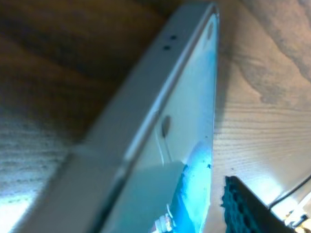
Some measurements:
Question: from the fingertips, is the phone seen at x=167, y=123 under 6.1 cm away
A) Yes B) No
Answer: A

